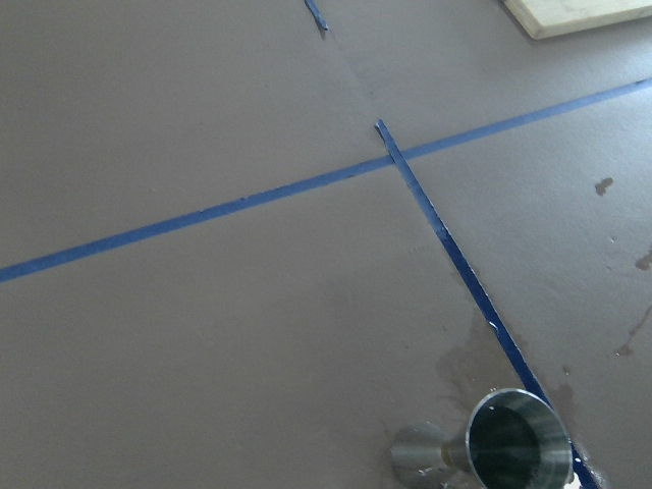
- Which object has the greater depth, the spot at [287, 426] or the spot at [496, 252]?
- the spot at [496, 252]
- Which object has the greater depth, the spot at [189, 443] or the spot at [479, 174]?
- the spot at [479, 174]
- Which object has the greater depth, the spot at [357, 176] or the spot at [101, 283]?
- the spot at [357, 176]
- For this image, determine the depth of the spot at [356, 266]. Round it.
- ~14 in
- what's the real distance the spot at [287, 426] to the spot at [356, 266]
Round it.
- ~5 in
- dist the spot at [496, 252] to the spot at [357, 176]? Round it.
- ~5 in
